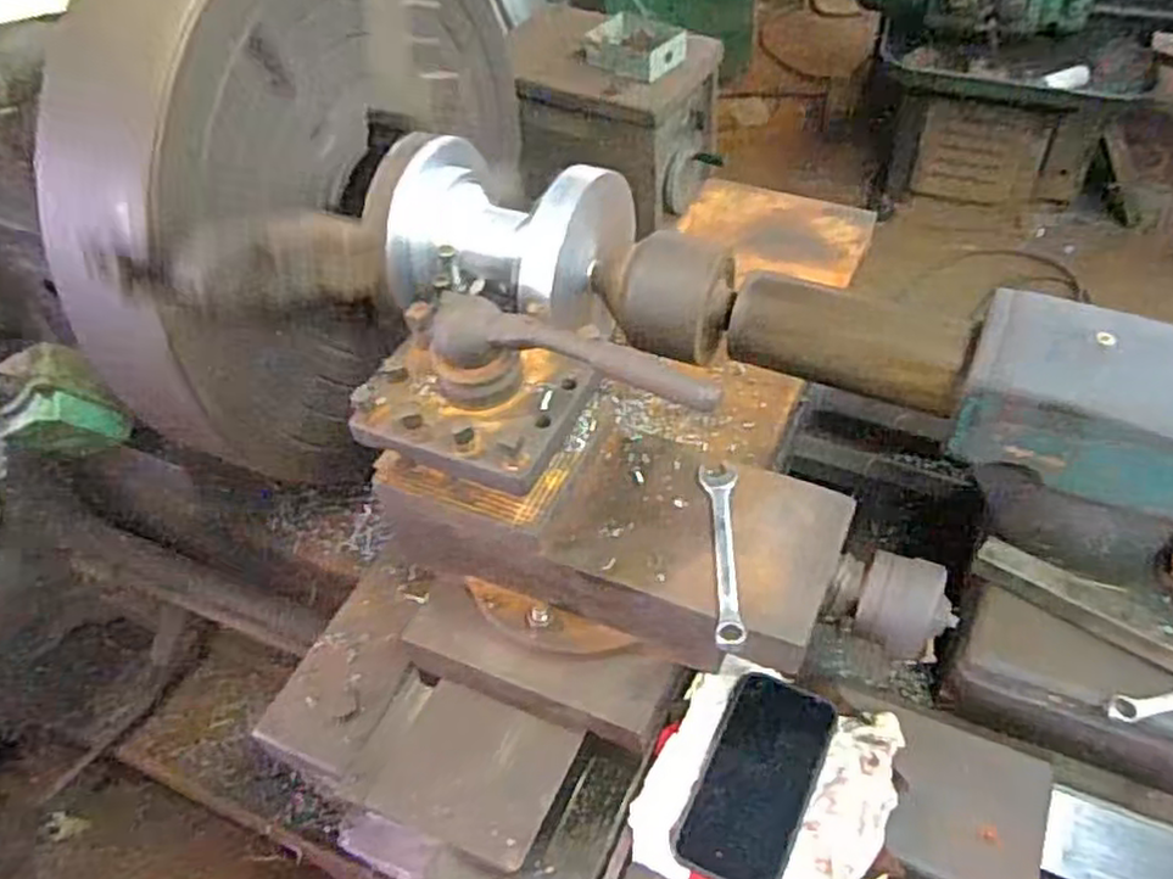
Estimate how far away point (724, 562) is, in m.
0.608
